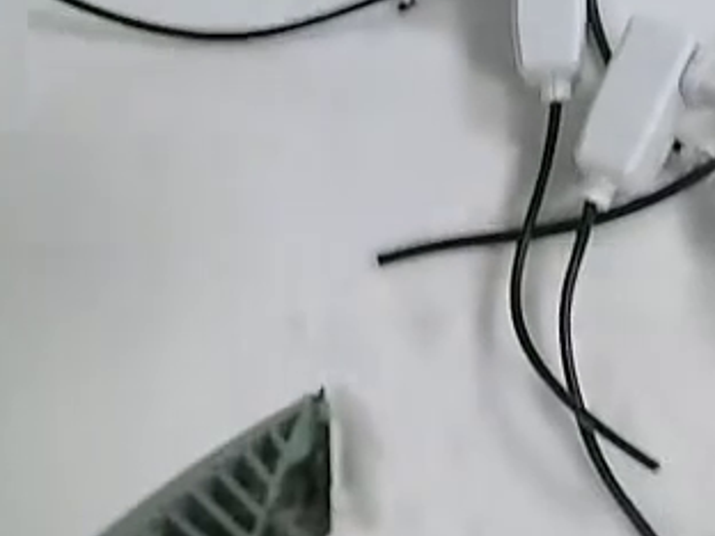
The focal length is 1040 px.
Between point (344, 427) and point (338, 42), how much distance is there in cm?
11.6

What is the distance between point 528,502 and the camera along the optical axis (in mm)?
299

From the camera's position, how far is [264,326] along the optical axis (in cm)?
31.2

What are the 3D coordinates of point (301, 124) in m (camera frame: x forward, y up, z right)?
(0.316, 0.044, -0.017)

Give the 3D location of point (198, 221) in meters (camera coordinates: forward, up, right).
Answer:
(0.317, 0.014, -0.048)

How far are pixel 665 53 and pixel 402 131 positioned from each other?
0.08 meters

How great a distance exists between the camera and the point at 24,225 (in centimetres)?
32.2

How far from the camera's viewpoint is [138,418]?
12.35 inches

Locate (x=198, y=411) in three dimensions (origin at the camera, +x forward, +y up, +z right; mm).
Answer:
(312, -43, -47)

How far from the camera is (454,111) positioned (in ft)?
1.02

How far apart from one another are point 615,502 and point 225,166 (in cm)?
15.1

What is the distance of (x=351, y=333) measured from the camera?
309mm

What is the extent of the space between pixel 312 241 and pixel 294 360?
0.04 metres

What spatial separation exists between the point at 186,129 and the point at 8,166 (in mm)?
57

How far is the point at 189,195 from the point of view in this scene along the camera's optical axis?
0.32 metres

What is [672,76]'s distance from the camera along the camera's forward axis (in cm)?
29.8

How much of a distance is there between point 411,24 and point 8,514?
19.1 centimetres

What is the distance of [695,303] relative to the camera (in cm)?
30.1
